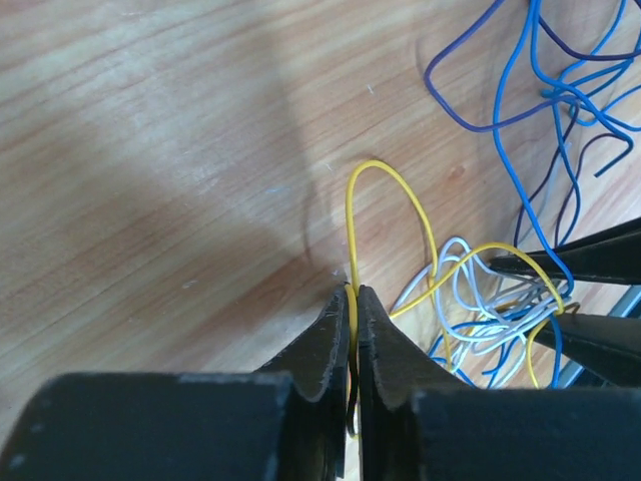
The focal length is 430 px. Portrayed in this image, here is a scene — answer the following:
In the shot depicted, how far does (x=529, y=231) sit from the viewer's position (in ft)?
0.72

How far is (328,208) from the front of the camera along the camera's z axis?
0.442 ft

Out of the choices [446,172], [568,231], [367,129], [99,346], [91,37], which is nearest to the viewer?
[91,37]

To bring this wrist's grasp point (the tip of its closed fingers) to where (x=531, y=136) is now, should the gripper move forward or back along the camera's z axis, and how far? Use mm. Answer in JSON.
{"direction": "forward", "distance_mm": 40}

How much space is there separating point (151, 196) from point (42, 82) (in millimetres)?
30

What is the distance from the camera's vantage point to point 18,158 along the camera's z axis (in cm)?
8.5

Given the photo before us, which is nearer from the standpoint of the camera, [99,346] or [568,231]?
[99,346]

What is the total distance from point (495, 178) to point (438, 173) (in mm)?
41

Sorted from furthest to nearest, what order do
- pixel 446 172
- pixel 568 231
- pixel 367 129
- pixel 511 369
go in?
pixel 511 369 → pixel 568 231 → pixel 446 172 → pixel 367 129

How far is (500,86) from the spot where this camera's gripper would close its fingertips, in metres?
0.10

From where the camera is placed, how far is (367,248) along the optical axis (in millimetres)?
152

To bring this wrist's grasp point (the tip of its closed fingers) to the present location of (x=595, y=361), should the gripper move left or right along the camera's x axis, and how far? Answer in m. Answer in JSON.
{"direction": "right", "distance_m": 0.092}

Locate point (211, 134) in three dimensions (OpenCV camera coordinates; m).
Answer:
(-0.025, -0.025, 0.105)

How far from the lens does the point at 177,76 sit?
0.10 m

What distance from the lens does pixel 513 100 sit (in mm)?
171

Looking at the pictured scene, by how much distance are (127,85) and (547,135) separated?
18.2 centimetres

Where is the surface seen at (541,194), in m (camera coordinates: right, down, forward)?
(0.115, -0.024, 0.216)

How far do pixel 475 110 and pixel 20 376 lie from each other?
0.520 ft

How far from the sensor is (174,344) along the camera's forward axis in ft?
0.40

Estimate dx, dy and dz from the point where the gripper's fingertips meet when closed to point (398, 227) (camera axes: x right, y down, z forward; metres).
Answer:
(0.017, -0.023, 0.008)

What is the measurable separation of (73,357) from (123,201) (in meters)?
0.04

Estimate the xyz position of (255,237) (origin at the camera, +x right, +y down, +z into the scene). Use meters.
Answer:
(-0.018, -0.001, 0.123)

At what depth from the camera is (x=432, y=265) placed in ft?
0.58

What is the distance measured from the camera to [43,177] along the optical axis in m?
0.09

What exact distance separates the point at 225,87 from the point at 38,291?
0.06 metres

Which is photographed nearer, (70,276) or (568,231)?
(70,276)

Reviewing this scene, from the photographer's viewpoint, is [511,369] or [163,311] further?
[511,369]
